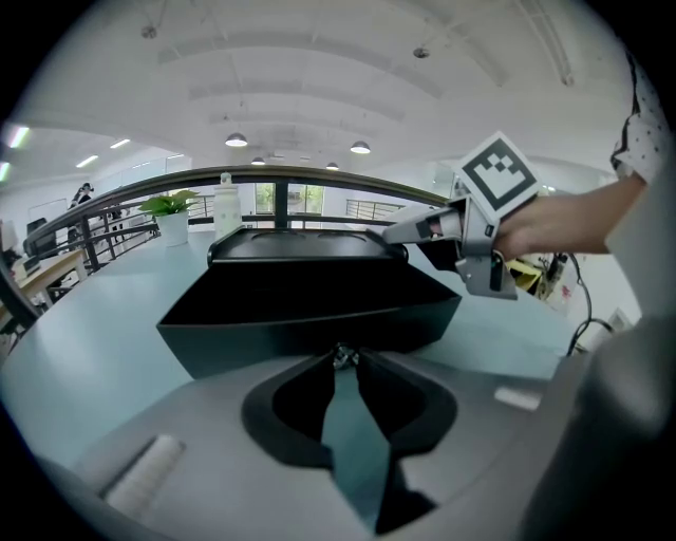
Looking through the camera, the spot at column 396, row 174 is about four hundred forty-three centimetres away.
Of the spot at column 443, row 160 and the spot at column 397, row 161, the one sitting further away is the spot at column 397, row 161.
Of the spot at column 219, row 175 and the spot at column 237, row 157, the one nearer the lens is the spot at column 219, row 175.
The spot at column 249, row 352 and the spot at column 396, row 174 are five hundred sixty centimetres apart.
